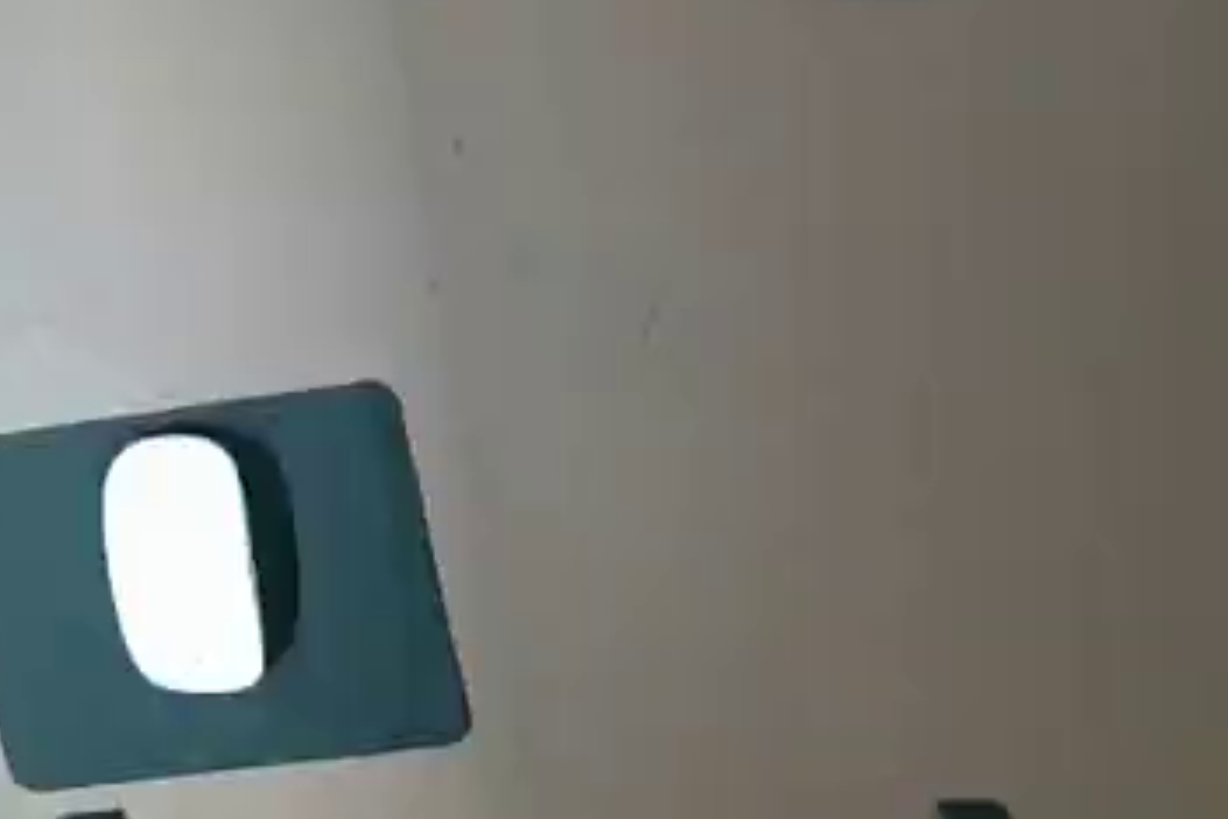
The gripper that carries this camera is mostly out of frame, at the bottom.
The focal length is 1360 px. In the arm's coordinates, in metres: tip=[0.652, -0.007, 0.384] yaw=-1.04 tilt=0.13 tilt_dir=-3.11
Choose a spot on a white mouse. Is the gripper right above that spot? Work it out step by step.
White mouse: at (176, 519)
Spot straight below the gripper: (663, 259)
Offset right in the image: about -0.195 m
Offset up in the image: about -0.103 m
Image right, in the arm's axes = (cos(yaw), sin(yaw)) = (cos(-1.04), sin(-1.04)) = (0.506, -0.862)
Image up, in the arm's axes = (-sin(yaw), cos(yaw)) = (0.862, 0.506)
Move = offset right * image right + offset up * image up = -0.195 * (0.506, -0.862) + (-0.103) * (0.862, 0.506) = (-0.187, 0.116) m
New position = tip + move = (0.652, -0.007) + (-0.187, 0.116) = (0.465, 0.109) m
Distance to move = sqrt((-0.187)^2 + 0.116^2) = 0.220 m
Lined up (within 0.02 m)? 0.220 >= 0.02, so no
